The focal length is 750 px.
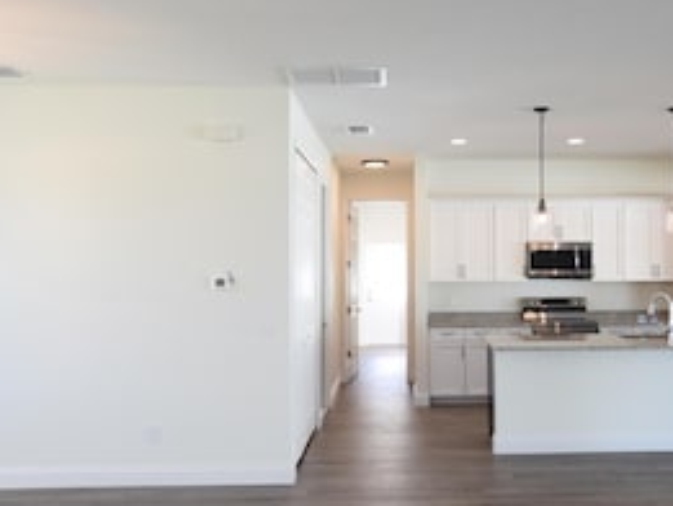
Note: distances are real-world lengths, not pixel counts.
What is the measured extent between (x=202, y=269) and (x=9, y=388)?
149 cm

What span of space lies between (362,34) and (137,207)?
7.11 ft

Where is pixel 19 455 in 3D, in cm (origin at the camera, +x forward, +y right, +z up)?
(537, -207, -134)

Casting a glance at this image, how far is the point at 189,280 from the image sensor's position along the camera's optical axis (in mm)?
5260

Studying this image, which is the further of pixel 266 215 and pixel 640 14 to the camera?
pixel 266 215

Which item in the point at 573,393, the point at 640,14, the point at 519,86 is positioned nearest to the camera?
the point at 640,14

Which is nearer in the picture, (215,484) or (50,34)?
(50,34)

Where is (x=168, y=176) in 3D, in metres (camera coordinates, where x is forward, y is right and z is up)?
(5.27, -1.10, 0.52)

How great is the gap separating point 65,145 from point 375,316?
30.4ft

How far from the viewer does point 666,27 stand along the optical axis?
3.61 meters

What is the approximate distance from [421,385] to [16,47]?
5231 mm

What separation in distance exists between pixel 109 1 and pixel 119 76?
1473 millimetres

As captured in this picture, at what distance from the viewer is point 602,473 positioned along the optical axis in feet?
17.1

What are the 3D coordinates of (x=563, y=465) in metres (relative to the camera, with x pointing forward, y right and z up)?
(5.48, 1.71, -1.59)

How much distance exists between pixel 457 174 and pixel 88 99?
4251 millimetres

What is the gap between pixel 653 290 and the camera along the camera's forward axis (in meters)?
8.15

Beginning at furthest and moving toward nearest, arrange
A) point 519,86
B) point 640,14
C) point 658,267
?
point 658,267 → point 519,86 → point 640,14

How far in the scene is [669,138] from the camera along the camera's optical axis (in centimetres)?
673

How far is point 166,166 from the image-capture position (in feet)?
17.3

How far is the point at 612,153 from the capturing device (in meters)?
7.76

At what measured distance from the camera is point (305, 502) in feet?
15.8

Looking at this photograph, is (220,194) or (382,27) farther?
(220,194)

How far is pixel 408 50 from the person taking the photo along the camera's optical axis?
13.6 ft
